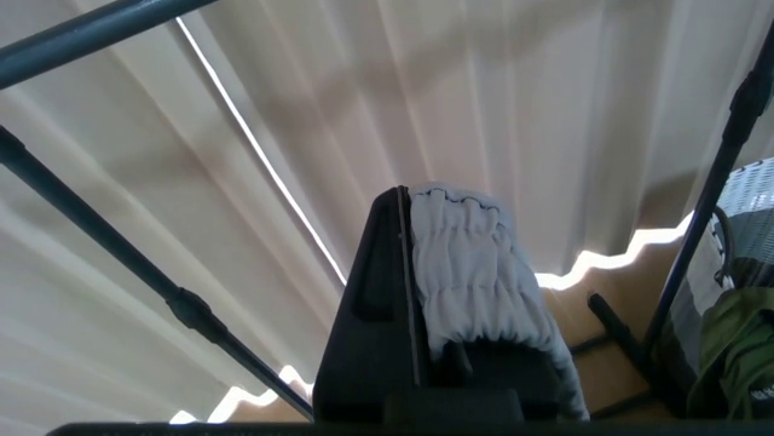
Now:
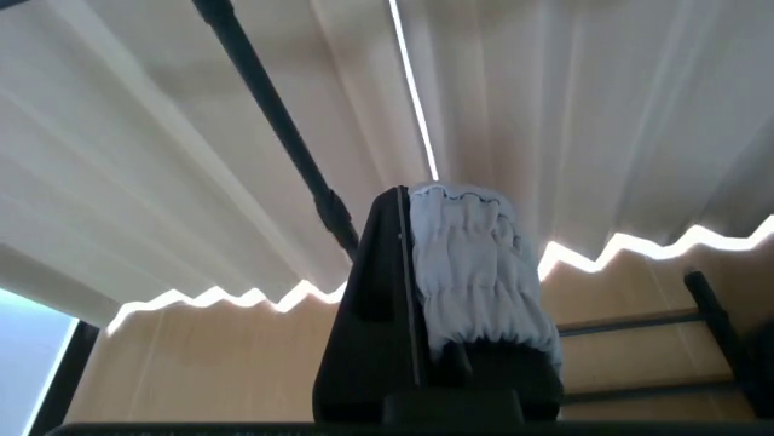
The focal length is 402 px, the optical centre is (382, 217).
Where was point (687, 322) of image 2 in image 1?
[599, 344]
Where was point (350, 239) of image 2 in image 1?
[220, 333]
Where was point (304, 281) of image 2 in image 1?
[233, 388]
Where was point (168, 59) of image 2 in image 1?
[30, 193]
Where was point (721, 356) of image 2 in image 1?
[634, 371]
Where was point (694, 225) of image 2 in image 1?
[582, 251]
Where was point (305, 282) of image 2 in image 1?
[235, 389]
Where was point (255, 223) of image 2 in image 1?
[164, 336]
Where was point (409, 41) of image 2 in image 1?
[263, 142]
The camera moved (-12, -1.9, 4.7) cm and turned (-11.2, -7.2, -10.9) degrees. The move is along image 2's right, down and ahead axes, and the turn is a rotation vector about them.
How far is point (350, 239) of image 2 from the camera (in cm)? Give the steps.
Match in image 1: (220, 333)
Lens distortion: small
Corrected for the turn = (220, 333) rotated by (11.2, 7.2, 10.9) degrees = (269, 223)
Disparity in x = 269 − 350 = -81 px
Pixels from centre = 269 − 382 = -113 px
Depth = (focal length × move right − pixels from centre × move ahead) / disparity = (402 × (-12) − (-113) × 4.7) / (-81) = (-4824 − (-531.1)) / (-81) = -4292.9 / (-81) = 53.0 cm
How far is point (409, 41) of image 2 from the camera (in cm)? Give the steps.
Match in image 1: (263, 142)
Lens distortion: small
Corrected for the turn = (263, 142) rotated by (11.2, 7.2, 10.9) degrees = (335, 42)
Disparity in x = 335 − 409 = -74 px
Pixels from centre = 335 − 382 = -47 px
Depth = (focal length × move right − pixels from centre × move ahead) / disparity = (402 × (-12) − (-47) × 4.7) / (-74) = (-4824 − (-220.9)) / (-74) = -4603.1 / (-74) = 62.2 cm
